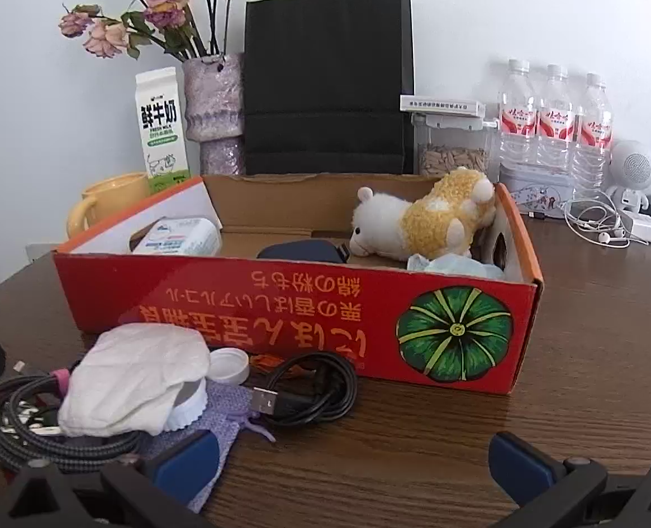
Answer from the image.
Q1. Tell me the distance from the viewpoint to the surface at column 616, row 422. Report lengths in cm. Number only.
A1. 17.7

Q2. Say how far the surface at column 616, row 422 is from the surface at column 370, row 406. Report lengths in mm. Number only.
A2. 142

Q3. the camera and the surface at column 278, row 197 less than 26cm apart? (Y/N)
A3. N

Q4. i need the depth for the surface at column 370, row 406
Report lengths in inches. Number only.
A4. 8.2

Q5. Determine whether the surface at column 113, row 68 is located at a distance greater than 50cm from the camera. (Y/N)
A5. Y

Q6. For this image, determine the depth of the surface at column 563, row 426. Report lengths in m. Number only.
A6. 0.180

